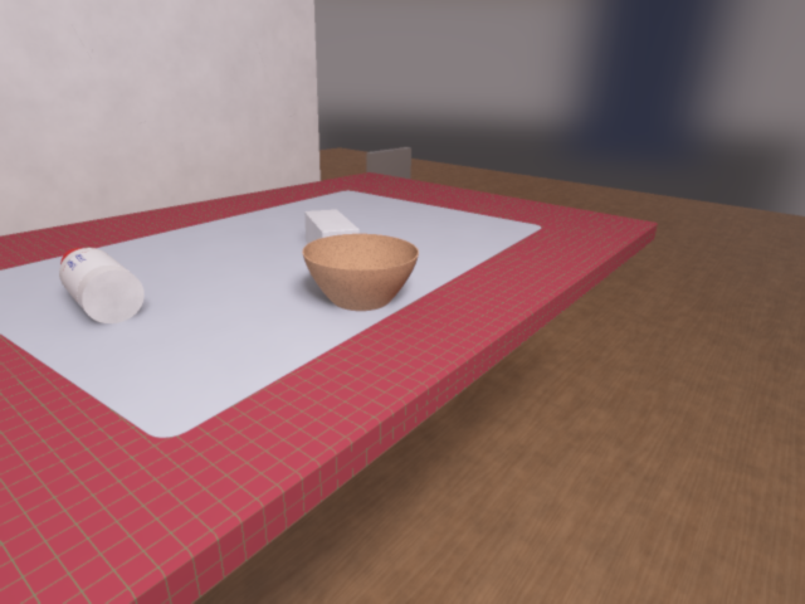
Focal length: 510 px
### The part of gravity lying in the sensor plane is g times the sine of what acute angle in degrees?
66 deg

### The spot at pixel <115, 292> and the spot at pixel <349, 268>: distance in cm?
20.5 cm

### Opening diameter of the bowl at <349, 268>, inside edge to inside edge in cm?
10.3 cm

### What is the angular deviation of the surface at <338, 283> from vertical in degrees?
24 deg

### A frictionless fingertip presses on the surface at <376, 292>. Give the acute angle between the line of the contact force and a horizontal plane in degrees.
29 deg

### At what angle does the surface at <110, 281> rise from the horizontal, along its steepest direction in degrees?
90 deg

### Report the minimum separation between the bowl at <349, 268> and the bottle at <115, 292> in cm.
13.5 cm

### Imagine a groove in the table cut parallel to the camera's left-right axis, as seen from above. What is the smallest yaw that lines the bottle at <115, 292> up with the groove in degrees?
47 deg

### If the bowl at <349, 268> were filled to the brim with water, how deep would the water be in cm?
4.1 cm

